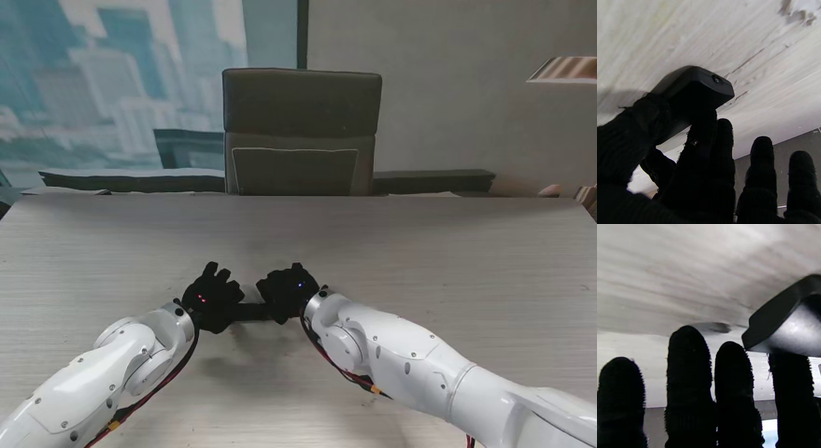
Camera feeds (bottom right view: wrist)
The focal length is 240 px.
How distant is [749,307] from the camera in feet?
0.294

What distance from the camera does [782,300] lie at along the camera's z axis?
0.077 m

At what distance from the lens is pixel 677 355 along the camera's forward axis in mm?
92

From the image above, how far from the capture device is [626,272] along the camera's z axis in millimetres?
69

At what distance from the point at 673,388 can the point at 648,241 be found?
0.051m

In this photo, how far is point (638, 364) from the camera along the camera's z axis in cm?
15.8

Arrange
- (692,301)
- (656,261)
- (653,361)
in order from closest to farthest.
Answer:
(656,261) → (692,301) → (653,361)

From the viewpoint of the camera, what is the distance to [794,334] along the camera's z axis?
0.082 m

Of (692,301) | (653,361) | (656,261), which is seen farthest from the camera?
(653,361)

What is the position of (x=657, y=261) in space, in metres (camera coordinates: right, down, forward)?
(-0.013, -0.019, 0.065)

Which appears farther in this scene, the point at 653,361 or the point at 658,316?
the point at 653,361

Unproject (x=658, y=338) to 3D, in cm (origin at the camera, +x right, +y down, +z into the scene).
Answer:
(-2.3, 0.1, 11.7)

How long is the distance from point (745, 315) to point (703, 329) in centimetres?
2.2

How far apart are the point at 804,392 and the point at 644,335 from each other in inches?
2.98

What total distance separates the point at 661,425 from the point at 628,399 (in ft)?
1.244

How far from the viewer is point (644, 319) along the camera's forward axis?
98 millimetres

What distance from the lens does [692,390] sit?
8.7 cm

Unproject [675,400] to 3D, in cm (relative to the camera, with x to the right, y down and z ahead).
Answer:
(-1.1, 2.3, 8.7)

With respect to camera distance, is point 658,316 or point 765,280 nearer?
point 765,280

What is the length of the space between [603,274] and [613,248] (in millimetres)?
11

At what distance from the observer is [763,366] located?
0.650 feet

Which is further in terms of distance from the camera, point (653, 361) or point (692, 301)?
point (653, 361)

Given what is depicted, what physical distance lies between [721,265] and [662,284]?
19mm
